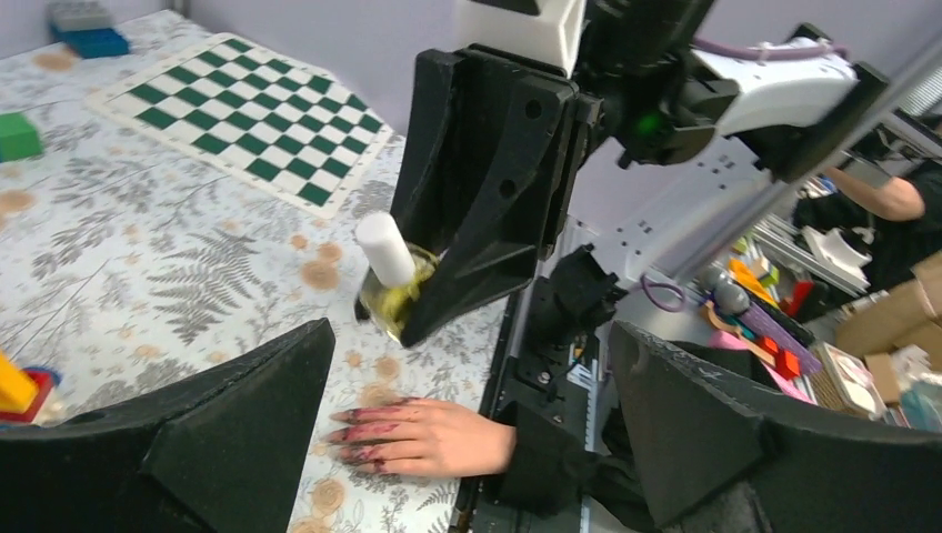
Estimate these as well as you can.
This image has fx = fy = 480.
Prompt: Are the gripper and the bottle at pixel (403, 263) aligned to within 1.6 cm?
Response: nope

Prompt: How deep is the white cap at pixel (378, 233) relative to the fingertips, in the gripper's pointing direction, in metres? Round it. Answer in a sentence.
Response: Projected onto the approach axis, the distance from the fingertips to the white cap at pixel (378, 233) comes to 0.04 m.

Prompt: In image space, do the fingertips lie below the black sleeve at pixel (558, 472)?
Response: Nope.

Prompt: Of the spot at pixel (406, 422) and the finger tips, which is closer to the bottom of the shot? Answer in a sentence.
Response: The spot at pixel (406, 422) is nearer the bottom of the shot than the finger tips.

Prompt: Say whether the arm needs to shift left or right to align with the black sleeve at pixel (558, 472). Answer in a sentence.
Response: Measured against the claw, the black sleeve at pixel (558, 472) lies right.

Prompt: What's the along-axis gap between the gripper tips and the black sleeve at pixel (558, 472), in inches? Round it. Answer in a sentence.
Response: The approach-axis offset between the TCP and the black sleeve at pixel (558, 472) is 3 in.

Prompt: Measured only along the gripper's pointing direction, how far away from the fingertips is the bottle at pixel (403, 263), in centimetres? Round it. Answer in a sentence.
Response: Along the gripper's pointing direction, the bottle at pixel (403, 263) lies ahead of the fingertips by 4 cm.

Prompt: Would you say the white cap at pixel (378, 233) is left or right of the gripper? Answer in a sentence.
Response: To grasp the white cap at pixel (378, 233), the jaws have to slide left.

